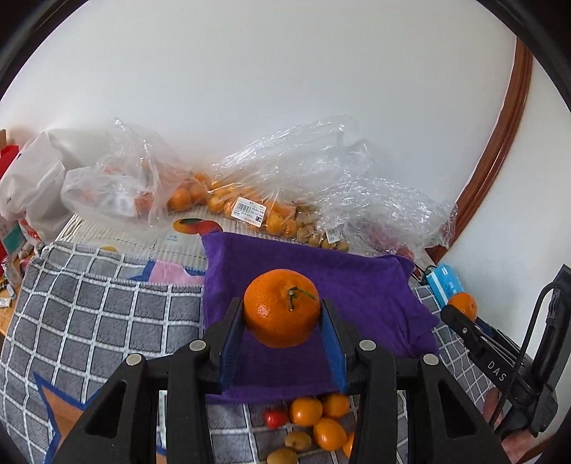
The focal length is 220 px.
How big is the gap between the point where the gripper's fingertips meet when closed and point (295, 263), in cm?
19.7

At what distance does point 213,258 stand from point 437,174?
59.2 cm

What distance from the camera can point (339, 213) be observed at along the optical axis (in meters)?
0.378

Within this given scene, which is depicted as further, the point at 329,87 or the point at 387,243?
the point at 387,243

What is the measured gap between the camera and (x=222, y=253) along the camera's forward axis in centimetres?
26.4

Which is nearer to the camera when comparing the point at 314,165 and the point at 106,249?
the point at 106,249

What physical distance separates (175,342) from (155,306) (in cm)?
5.2

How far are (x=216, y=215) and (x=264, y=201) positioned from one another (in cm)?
9.0

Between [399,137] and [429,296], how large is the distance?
1.176ft

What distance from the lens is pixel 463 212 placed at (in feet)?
1.715

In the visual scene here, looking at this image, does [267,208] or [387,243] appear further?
[387,243]

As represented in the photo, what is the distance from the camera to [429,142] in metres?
0.406

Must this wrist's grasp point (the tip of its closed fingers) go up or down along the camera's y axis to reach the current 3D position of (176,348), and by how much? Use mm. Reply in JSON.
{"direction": "down", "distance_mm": 66}

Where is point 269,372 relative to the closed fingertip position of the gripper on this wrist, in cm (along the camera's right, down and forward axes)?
(-1.2, 9.5, 7.4)

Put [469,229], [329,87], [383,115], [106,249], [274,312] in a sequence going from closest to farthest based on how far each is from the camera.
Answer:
[274,312], [106,249], [329,87], [383,115], [469,229]

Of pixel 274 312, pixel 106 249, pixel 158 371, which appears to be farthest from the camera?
pixel 106 249

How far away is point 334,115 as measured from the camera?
0.359 metres

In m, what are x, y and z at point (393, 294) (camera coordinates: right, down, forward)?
(0.205, 0.085, 0.359)

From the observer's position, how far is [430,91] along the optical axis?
31.3 cm

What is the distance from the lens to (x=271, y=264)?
1.013ft

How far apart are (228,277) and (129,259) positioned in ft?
0.463

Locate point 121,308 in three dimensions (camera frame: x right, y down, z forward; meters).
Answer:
(-0.181, 0.068, 0.193)

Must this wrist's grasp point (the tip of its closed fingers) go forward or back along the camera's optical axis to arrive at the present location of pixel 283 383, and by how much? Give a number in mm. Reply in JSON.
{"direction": "forward", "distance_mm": 60}

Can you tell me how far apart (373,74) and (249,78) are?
23.8cm

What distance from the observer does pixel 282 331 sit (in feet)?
0.325

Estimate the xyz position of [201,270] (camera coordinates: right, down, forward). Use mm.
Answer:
(-107, 30, 276)

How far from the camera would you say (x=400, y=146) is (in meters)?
0.413
